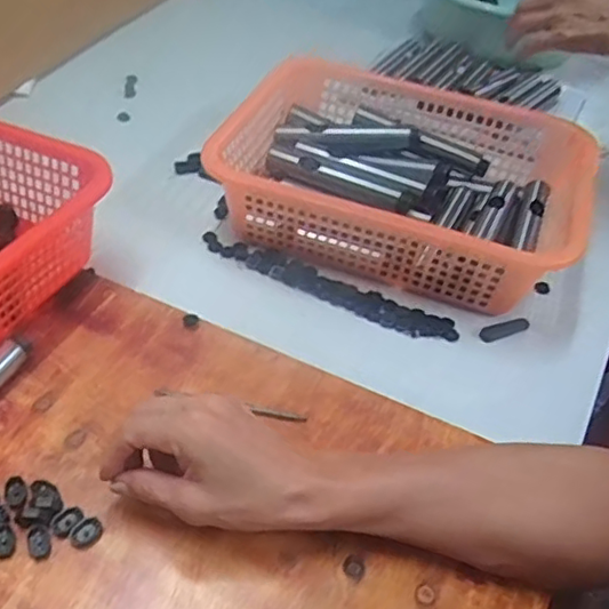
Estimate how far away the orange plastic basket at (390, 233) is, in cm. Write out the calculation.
Endpoints: (205, 140), (590, 236)
Actual size ≈ 39.3 cm
Apparent size = √((590 − 205)² + (236 − 140)²) = 397 px
Focal length ≈ 670 px
Distance = focal length × actual size ÷ apparent size = 670 × 39.3 ÷ 397 = 66.3 cm
